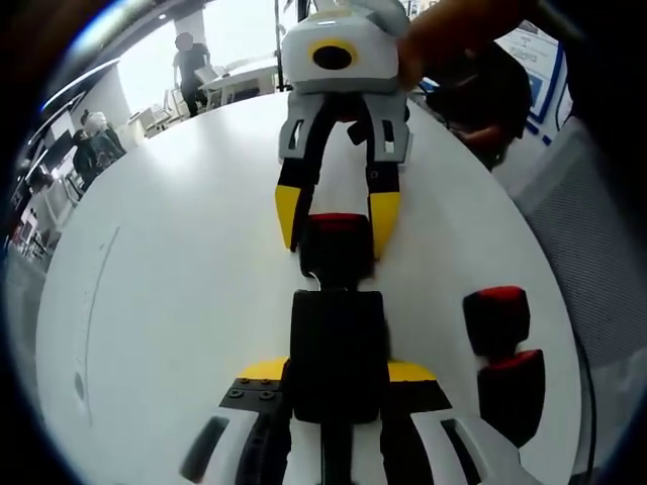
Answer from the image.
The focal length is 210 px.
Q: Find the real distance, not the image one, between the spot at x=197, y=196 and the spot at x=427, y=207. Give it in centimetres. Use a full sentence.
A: A string stretched from the spot at x=197, y=196 to the spot at x=427, y=207 would measure 25.9 centimetres.
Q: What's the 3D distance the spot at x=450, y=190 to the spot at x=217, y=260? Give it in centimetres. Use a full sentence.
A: The 3D distance between the spot at x=450, y=190 and the spot at x=217, y=260 comes to 25.0 centimetres.
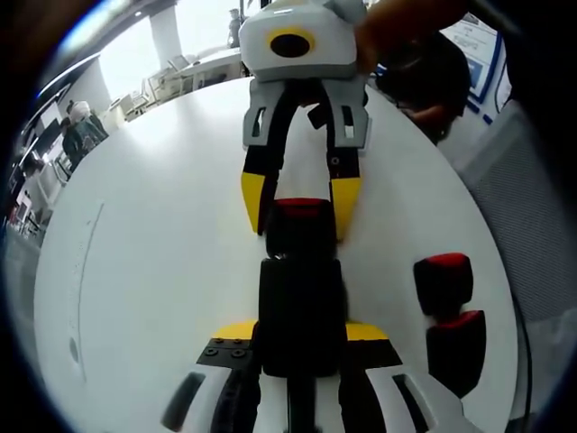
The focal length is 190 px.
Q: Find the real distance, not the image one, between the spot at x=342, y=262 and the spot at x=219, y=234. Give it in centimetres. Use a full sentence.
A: A string stretched from the spot at x=342, y=262 to the spot at x=219, y=234 would measure 10.9 centimetres.
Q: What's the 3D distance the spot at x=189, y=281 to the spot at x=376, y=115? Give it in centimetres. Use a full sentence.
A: The 3D distance between the spot at x=189, y=281 and the spot at x=376, y=115 comes to 36.3 centimetres.
